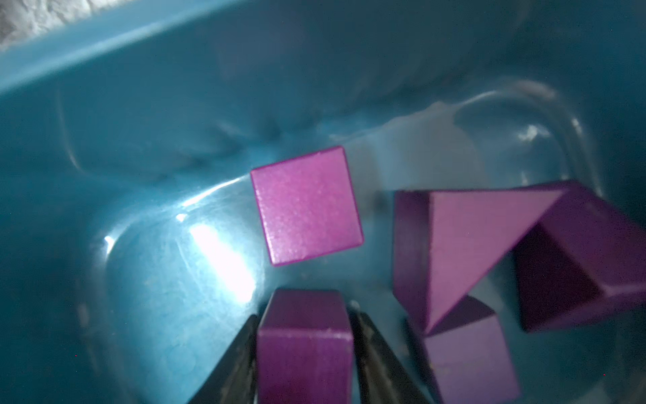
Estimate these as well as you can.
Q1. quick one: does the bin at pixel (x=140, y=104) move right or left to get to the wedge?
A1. right

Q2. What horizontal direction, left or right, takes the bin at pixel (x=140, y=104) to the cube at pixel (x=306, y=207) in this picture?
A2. right

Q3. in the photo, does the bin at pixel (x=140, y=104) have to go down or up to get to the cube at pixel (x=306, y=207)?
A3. down

